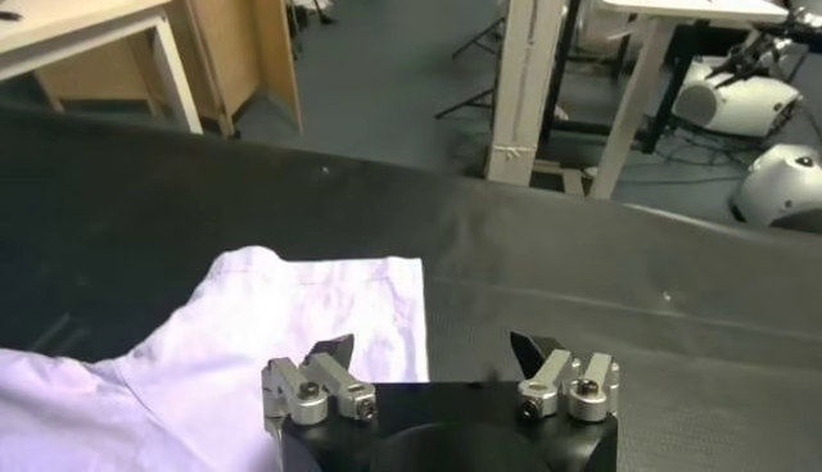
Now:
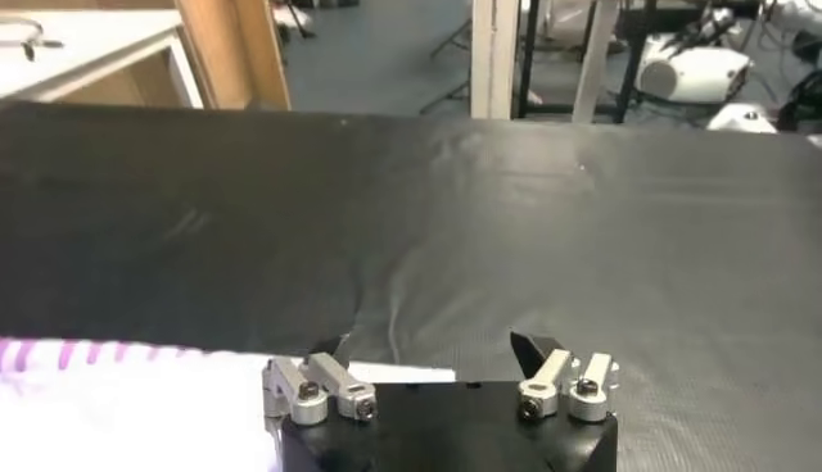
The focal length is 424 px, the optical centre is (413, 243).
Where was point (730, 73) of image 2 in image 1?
[776, 106]
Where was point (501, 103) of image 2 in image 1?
[530, 125]
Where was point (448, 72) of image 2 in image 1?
[470, 76]
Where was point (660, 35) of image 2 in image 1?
[703, 57]
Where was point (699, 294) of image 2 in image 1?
out of view
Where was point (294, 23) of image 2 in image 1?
[314, 7]
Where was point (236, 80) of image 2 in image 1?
[243, 62]
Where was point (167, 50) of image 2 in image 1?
[152, 31]
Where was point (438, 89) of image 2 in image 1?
[457, 95]
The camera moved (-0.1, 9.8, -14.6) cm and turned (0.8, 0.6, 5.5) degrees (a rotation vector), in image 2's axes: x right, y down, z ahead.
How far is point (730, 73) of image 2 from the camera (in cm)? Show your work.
Same point in image 1: (776, 106)
Lens distortion: small
Without the rotation = (776, 106) rotated by (-0.8, -0.6, -5.5) degrees = (752, 80)
Disparity in x = 752 - 730 = 22 px
Pixels from centre = 752 - 413 = 339 px
Depth = (focal length * move right - pixels from centre * move ahead) / disparity = (424 * (-0.1) - 339 * (-14.6)) / 22 = (-42.4 - (-4949.4)) / 22 = 4907 / 22 = 223.0 cm
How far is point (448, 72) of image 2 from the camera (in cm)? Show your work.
Same point in image 1: (470, 76)
Lens distortion: small
Without the rotation = (470, 76) rotated by (-0.8, -0.6, -5.5) degrees = (449, 79)
Disparity in y = 79 - 72 = 7 px, too small to triangulate
Depth by eye ≈ 288.6 cm
